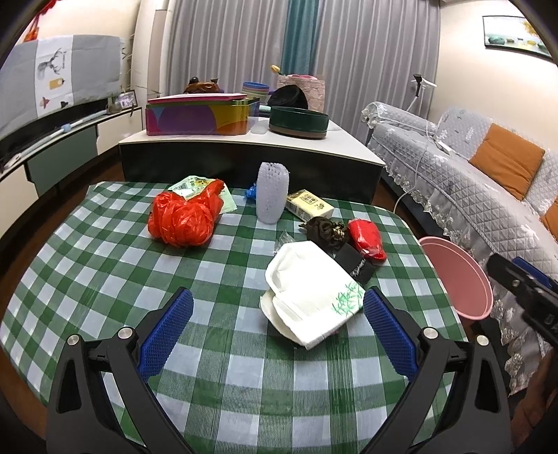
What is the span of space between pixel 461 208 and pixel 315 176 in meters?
0.68

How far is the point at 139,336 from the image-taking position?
6.2cm

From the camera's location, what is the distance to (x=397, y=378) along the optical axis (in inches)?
6.14

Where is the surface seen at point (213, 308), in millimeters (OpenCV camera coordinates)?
(-71, 86, 212)

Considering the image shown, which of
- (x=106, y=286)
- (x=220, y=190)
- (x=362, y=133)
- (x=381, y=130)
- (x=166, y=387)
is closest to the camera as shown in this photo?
(x=166, y=387)

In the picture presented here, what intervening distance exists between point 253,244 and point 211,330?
14.1 cm

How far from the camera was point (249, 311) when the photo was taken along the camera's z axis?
0.708 feet

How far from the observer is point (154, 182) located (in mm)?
423

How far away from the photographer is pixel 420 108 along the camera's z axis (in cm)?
169.4

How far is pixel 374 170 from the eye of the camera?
396 millimetres

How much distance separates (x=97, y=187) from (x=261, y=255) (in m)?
0.42

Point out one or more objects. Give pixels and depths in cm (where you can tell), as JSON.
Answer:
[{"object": "green checked table", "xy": [105, 279], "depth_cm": 20.5}, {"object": "small carton", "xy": [310, 204], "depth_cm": 35.9}, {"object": "low counter", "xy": [244, 147], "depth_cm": 37.9}, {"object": "black band", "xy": [356, 265]}, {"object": "pink bin", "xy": [453, 276], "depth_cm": 42.6}, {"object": "dark crumpled wrapper", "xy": [328, 229], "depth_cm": 29.2}]

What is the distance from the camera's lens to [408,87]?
1.67 m

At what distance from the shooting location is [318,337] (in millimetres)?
152

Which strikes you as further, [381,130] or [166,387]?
[381,130]

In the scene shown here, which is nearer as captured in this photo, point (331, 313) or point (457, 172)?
point (331, 313)

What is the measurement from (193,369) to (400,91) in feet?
8.71

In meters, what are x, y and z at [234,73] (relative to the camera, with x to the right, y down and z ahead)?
(-0.459, -1.564, 1.746)
